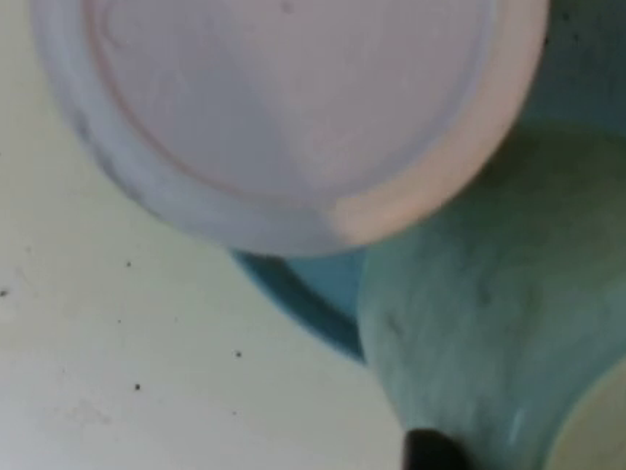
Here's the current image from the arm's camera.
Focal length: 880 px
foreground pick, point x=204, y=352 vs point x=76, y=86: Point x=76, y=86.
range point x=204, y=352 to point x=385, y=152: 0.160 m.
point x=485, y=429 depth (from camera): 0.111 m.
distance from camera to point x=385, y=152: 0.112 m.
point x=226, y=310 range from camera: 0.257 m.
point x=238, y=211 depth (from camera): 0.114 m.
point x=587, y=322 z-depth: 0.107 m.
